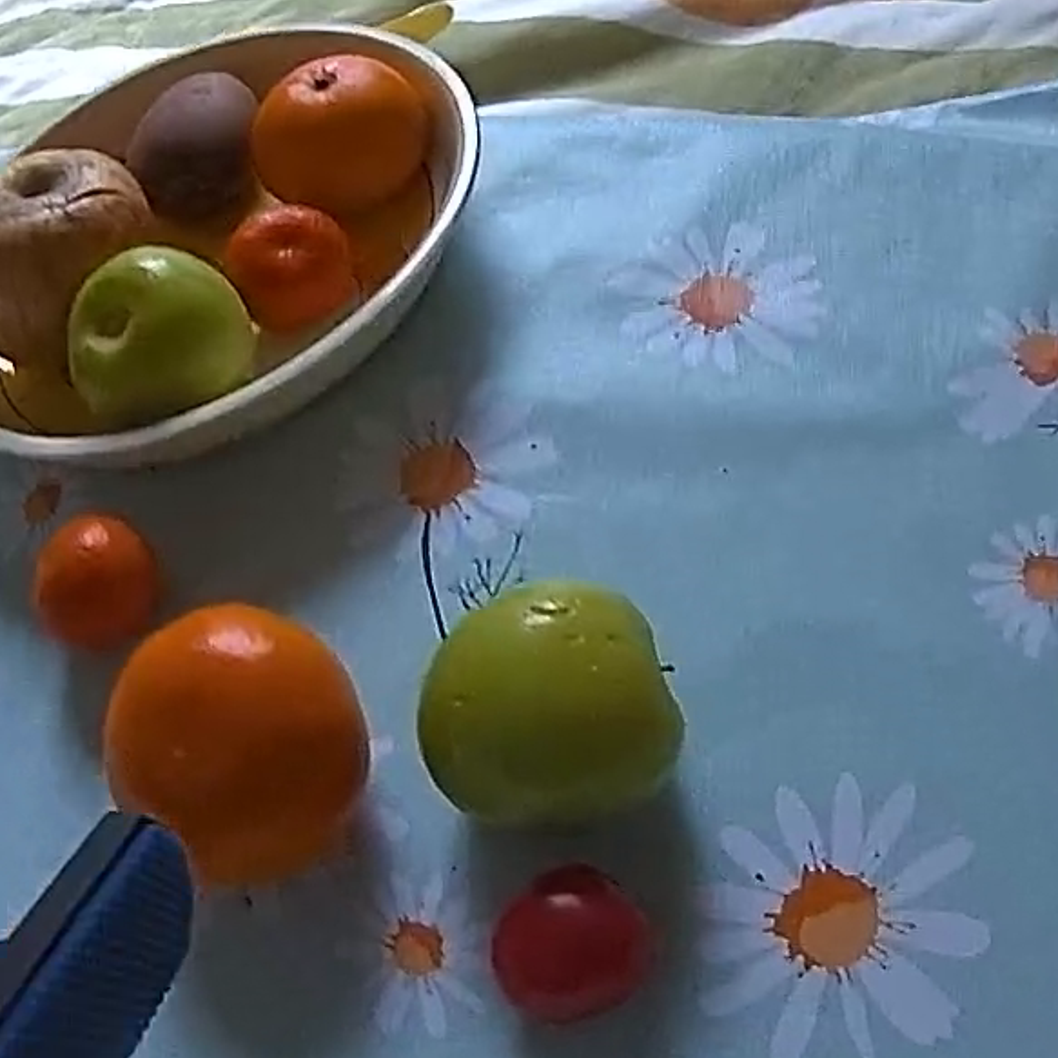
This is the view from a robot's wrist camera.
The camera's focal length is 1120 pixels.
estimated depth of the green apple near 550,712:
0.207 m
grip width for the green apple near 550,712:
0.051 m
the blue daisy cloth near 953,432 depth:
0.292 m
